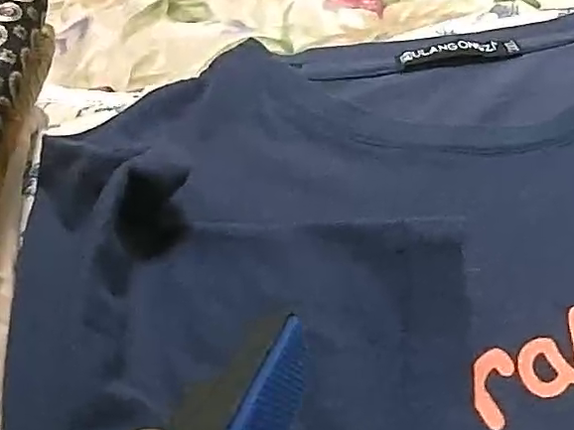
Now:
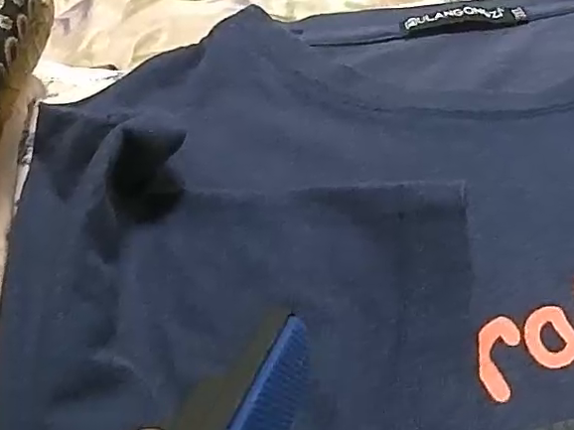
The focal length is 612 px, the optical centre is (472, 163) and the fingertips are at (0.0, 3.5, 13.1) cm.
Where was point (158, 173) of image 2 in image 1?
[164, 208]
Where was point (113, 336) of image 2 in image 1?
[124, 368]
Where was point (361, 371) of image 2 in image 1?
[366, 400]
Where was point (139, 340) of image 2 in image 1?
[150, 372]
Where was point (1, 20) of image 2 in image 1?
[5, 54]
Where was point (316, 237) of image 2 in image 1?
[319, 271]
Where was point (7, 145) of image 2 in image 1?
[12, 176]
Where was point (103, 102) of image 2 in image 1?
[107, 134]
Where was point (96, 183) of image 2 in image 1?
[105, 218]
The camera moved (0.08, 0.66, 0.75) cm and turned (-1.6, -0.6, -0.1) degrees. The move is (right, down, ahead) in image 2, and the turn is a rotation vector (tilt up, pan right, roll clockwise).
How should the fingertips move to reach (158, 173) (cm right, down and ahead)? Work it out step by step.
Same point in image 1: (164, 208)
Lens distortion: too large to triangulate
Estimated depth ≈ 19.9 cm
Right of the camera ≈ -11.3 cm
Down from the camera ≈ 0.4 cm
Offset = (right, down, depth) − fingertips = (-11.3, 0.4, 19.9) − (0.0, 3.5, 13.1) = (-11.3, -3.1, 6.8) cm
Would the fingertips close on that exact spot? no
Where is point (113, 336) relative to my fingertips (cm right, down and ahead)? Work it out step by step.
Same point in image 1: (124, 368)
Lens distortion: large, but it has little effect on this depth
Without the rotation = (124, 368) rotated by (1.6, 0.6, 0.1) degrees = (135, 347)
Shift in x = 135 − 113 = 22 px
Pixels from centre = 135 − 472 = -337 px
Depth = (focal length × move right − pixels from centre × move ahead) / shift = (612 × 0.08 − (-337) × 0.75) / 22 = (48.96 − (-252.75)) / 22 = 301.71 / 22 = 13.7 cm
Right of the camera ≈ -9.5 cm
Down from the camera ≈ 4.6 cm
Offset = (right, down, depth) − fingertips = (-9.5, 4.6, 13.7) − (0.0, 3.5, 13.1) = (-9.5, 1.1, 0.6) cm
Would the fingertips close on that exact spot? no
